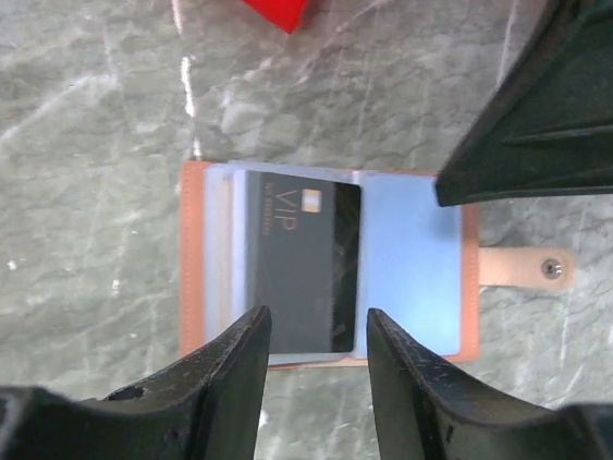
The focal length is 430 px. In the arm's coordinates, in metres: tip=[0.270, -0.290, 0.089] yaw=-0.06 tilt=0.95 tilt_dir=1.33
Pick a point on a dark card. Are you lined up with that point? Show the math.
Dark card: at (301, 262)
Spot straight below the gripper: (298, 310)
Offset right in the image ≈ 0.001 m
Offset up in the image ≈ 0.023 m
Image right, in the arm's axes = (cos(yaw), sin(yaw)) = (cos(-0.06), sin(-0.06)) = (0.998, -0.060)
Image up, in the arm's axes = (-sin(yaw), cos(yaw)) = (0.060, 0.998)
Move = offset right · image right + offset up · image up = 0.001 · (0.998, -0.060) + 0.023 · (0.060, 0.998) = (0.002, 0.023) m
Goal = tip + move = (0.270, -0.290) + (0.002, 0.023) = (0.272, -0.267) m
Length of the move = √(0.002² + 0.023²) = 0.023 m
Lined up (within 0.02 m)? 0.023 ≥ 0.02, so no
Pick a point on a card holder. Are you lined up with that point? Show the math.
Card holder: at (192, 273)
Spot straight below the gripper: (298, 310)
Offset right in the image ≈ -0.051 m
Offset up in the image ≈ 0.018 m
Image right, in the arm's axes = (cos(yaw), sin(yaw)) = (cos(-0.06), sin(-0.06)) = (0.998, -0.060)
Image up, in the arm's axes = (-sin(yaw), cos(yaw)) = (0.060, 0.998)
Move = offset right · image right + offset up · image up = -0.051 · (0.998, -0.060) + 0.018 · (0.060, 0.998) = (-0.050, 0.021) m
Goal = tip + move = (0.270, -0.290) + (-0.050, 0.021) = (0.220, -0.269) m
Length of the move = √((-0.050)² + 0.021²) = 0.054 m
Lined up (within 0.02 m)? 0.054 ≥ 0.02, so no
